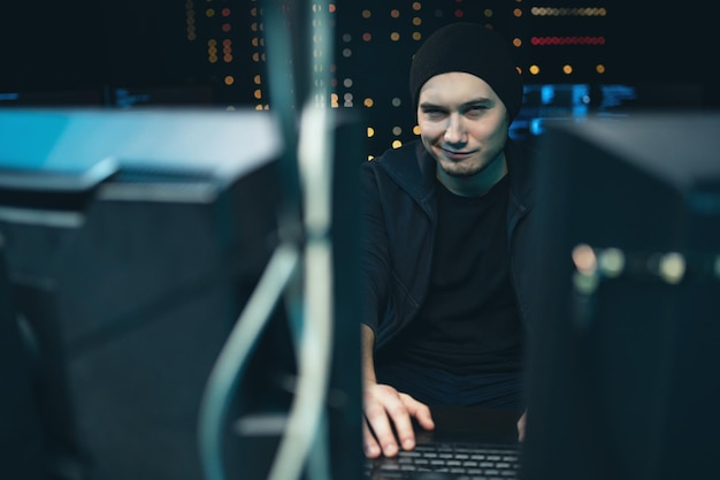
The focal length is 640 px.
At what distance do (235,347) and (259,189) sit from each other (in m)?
0.09

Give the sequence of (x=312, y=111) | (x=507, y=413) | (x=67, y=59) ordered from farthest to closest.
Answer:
(x=67, y=59) → (x=507, y=413) → (x=312, y=111)

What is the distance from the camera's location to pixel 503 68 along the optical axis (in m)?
1.48

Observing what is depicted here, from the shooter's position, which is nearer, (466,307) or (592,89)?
(466,307)

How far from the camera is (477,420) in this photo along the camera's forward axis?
0.84 m

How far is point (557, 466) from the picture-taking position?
451 mm

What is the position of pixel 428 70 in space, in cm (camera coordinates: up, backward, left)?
(39, -149, -16)

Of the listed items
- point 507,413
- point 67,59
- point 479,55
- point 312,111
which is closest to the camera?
point 312,111

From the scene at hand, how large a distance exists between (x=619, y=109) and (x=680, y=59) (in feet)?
0.97

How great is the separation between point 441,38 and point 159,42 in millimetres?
1331

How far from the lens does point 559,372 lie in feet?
1.39

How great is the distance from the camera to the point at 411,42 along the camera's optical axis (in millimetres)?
2078

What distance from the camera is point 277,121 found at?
0.36 metres

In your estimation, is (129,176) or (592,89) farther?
(592,89)

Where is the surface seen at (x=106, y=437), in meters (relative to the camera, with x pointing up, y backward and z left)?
(-0.13, -0.42, 0.16)

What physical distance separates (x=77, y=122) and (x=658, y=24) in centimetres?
238

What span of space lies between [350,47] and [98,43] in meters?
0.88

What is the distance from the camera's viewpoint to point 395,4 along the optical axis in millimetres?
2055

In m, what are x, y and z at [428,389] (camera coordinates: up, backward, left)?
(-0.35, -1.48, -0.16)

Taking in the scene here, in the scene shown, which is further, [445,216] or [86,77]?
[86,77]

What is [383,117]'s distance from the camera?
2123 mm

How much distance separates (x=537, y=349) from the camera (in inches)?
17.4

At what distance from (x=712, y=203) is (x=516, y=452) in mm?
469
